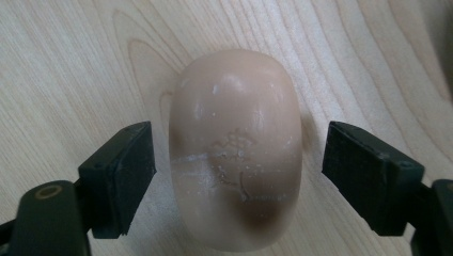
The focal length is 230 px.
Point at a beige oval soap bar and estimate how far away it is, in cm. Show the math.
Position in the image: (235, 148)
Opposite edges: (169, 150), (301, 150)
Apparent size = 301 − 169 = 132 px
Real size ≈ 4.9 cm
Distance = focal length × real size ÷ apparent size = 230 × 4.9 ÷ 132 = 8.5 cm
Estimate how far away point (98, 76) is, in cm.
11.6
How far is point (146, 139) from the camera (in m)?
0.089
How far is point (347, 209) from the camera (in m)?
0.120
